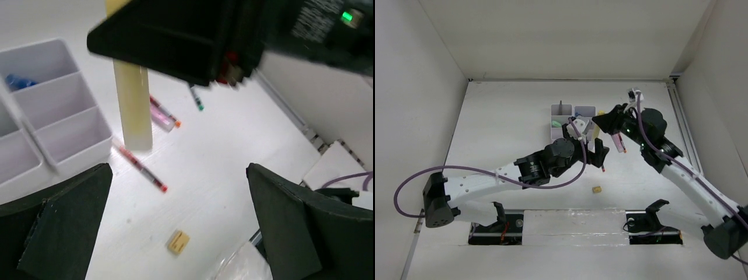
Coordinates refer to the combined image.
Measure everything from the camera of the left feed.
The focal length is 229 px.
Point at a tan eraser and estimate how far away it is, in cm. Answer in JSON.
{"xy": [179, 241], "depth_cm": 37.2}
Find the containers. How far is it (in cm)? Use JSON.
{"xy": [70, 137], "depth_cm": 36.5}
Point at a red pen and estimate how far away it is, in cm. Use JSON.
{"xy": [140, 167], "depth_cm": 41.4}
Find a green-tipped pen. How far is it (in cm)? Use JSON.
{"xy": [196, 98], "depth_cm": 52.4}
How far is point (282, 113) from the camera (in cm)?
60.0
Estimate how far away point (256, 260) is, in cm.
40.7
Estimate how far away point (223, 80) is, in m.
0.129
